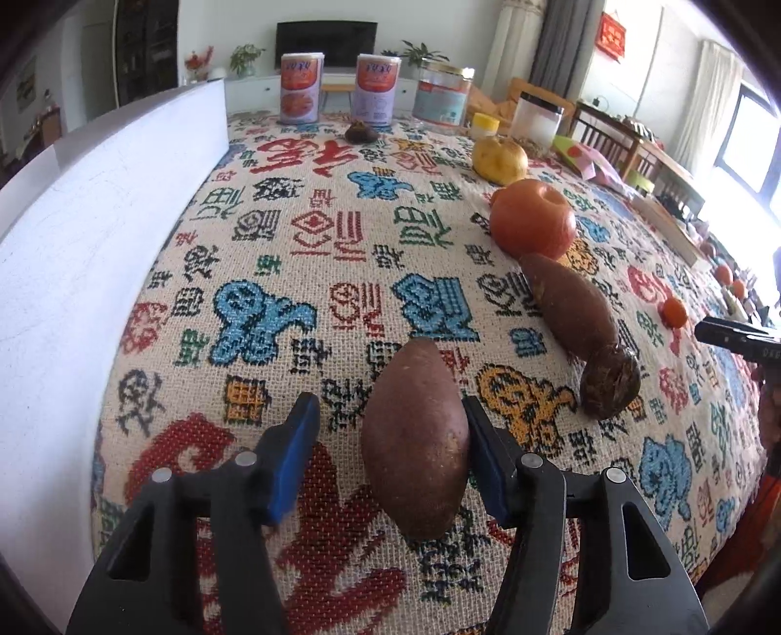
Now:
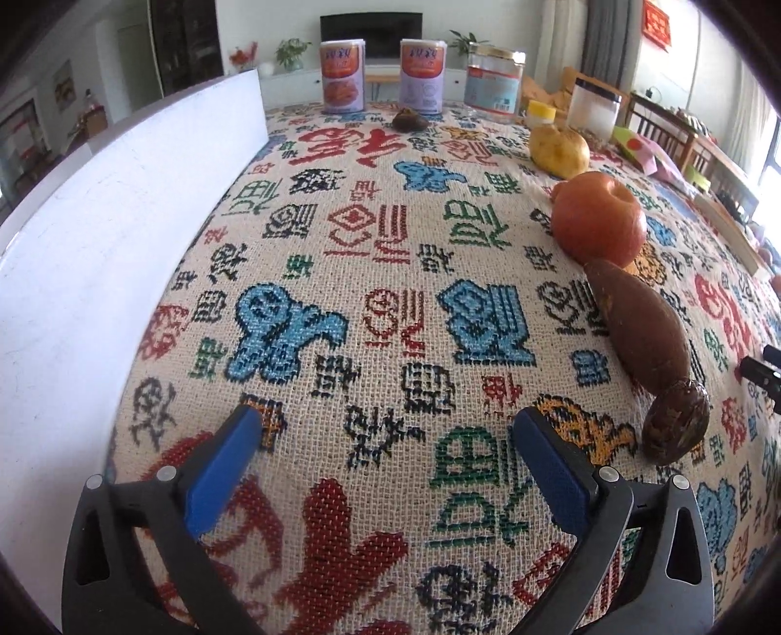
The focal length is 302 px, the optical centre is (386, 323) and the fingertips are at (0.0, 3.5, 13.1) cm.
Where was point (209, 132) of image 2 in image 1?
[181, 139]
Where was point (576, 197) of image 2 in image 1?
[511, 202]
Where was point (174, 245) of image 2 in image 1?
[150, 248]
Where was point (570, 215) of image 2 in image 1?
[506, 217]
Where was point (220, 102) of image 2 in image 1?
[193, 109]
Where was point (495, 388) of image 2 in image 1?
[446, 359]
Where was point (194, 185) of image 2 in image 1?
[167, 190]
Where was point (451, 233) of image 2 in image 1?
[401, 235]
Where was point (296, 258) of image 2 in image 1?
[265, 258]
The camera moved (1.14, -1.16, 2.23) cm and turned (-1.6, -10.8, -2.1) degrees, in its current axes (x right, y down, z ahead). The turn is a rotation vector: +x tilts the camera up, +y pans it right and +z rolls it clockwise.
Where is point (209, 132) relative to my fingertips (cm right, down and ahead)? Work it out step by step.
Match in image 1: (181, 139)
Lens distortion: too large to triangulate
Depth by eye ≈ 17.4 cm
Right of the camera ≈ -14.1 cm
Down from the camera ≈ -15.2 cm
From the fingertips = (right, down, depth) - fingertips = (-14.1, -15.2, 17.4) - (0.0, 3.5, 13.1) = (-14.1, -18.7, 4.3) cm
Would the fingertips close on that exact spot? no
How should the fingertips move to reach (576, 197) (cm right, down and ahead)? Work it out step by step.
Match in image 1: (511, 202)
Lens distortion: too large to triangulate
Depth by eye ≈ 14.6 cm
Right of the camera ≈ 11.6 cm
Down from the camera ≈ -7.7 cm
From the fingertips = (right, down, depth) - fingertips = (11.6, -7.7, 14.6) - (0.0, 3.5, 13.1) = (11.6, -11.2, 1.5) cm
Would the fingertips close on that exact spot? no
